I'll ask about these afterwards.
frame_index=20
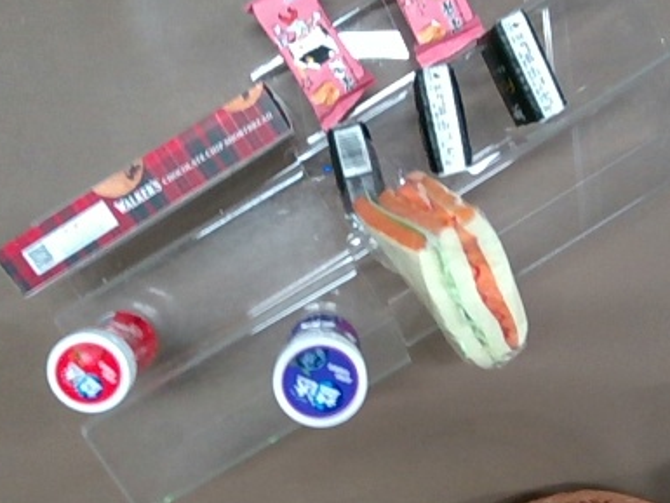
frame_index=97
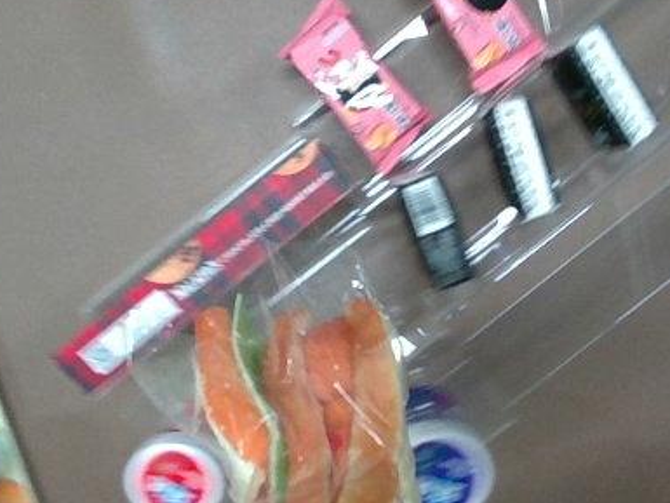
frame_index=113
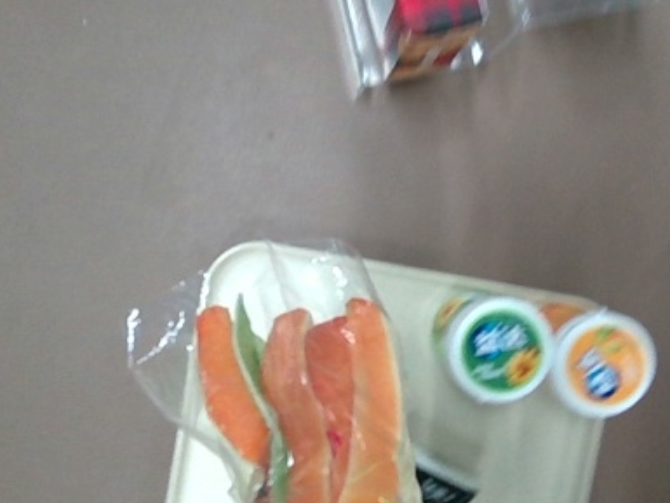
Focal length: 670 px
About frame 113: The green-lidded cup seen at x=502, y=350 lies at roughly 344 mm from the camera.
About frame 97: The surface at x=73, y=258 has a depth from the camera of 569 mm.
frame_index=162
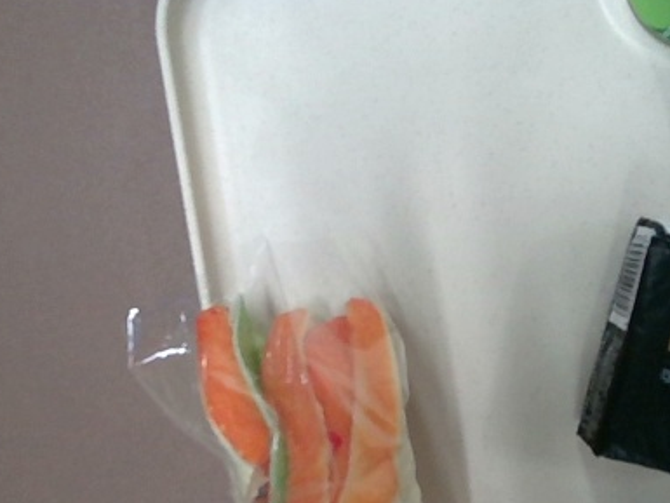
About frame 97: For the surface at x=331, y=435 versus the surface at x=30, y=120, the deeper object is the surface at x=30, y=120.
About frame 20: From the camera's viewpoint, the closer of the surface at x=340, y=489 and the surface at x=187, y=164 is the surface at x=187, y=164.
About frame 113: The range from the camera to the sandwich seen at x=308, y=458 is 136 mm.
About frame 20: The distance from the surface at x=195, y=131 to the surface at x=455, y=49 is 217 mm.
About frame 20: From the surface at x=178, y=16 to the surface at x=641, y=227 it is 455 mm.
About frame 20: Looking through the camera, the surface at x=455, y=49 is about 543 mm away.
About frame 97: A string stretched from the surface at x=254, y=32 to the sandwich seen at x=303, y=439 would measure 458 mm.
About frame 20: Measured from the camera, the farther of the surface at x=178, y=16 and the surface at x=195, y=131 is the surface at x=178, y=16.
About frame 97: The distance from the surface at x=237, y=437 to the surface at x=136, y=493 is 303 mm.
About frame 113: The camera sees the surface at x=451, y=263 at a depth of 428 mm.
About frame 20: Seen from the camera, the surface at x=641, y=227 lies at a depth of 606 mm.
